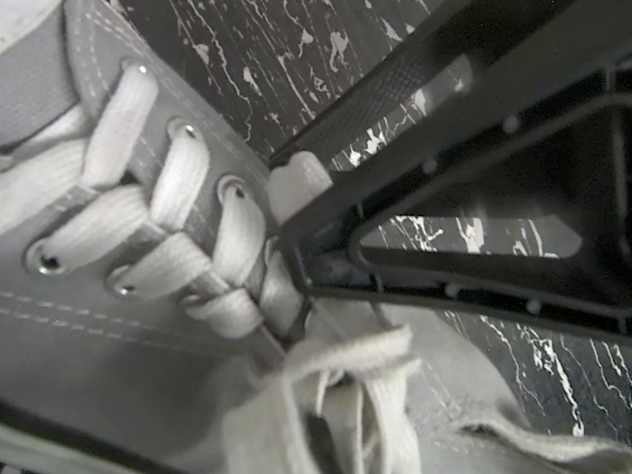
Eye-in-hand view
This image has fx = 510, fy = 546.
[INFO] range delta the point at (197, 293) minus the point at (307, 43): -88 mm
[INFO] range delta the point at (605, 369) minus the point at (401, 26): 50 mm
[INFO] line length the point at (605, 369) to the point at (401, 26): 208 mm
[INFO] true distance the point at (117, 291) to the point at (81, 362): 16 mm
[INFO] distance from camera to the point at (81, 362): 110 mm
